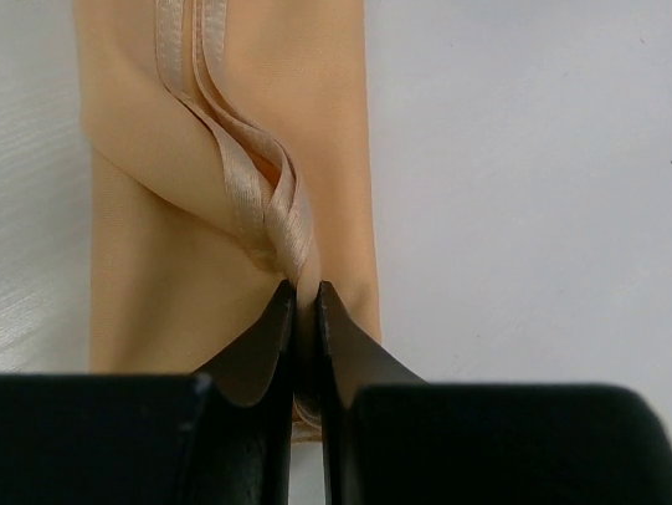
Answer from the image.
the point at (177, 5) z-depth: 141 mm
the point at (114, 224) z-depth: 131 mm
the point at (522, 169) z-depth: 202 mm
